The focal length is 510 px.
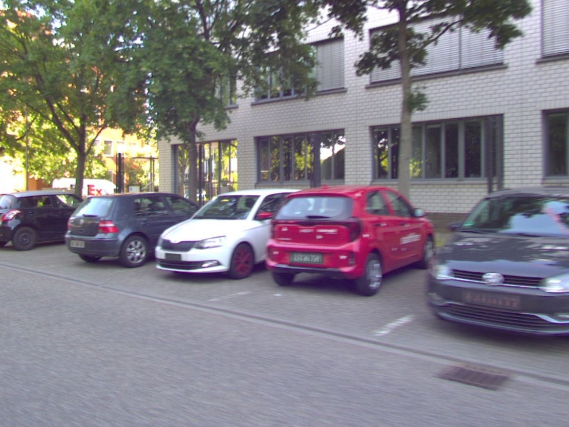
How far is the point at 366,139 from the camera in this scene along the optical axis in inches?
752

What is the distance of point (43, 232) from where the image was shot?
509 inches

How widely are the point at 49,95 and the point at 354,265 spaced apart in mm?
14256

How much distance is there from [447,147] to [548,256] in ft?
55.7

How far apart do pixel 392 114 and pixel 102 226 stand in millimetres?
12065

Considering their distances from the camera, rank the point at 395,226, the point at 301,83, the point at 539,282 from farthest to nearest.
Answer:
the point at 301,83 > the point at 395,226 > the point at 539,282

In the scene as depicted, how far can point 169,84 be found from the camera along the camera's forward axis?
1154 cm

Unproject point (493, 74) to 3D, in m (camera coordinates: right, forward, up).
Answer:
(6.49, 16.32, 4.24)

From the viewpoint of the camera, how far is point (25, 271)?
9.99m

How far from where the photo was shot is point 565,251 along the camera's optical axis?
514 centimetres

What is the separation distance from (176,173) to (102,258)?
56.0 feet

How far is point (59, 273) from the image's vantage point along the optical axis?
978 cm

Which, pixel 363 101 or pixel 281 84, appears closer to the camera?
pixel 281 84

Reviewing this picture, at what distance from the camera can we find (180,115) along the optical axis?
39.0 ft

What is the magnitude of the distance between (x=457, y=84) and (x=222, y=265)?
12103 mm

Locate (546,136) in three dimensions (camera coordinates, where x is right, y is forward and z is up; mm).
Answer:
(7776, 15848, 2241)

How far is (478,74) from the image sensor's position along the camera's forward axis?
16617 millimetres

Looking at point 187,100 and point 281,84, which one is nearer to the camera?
point 187,100

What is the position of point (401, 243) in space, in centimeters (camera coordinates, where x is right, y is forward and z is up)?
(174, 787, -43)

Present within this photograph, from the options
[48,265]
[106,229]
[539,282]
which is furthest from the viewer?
[48,265]

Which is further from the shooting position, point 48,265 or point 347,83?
point 347,83

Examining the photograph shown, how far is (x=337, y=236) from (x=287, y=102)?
14993 mm

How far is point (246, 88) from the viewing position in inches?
888
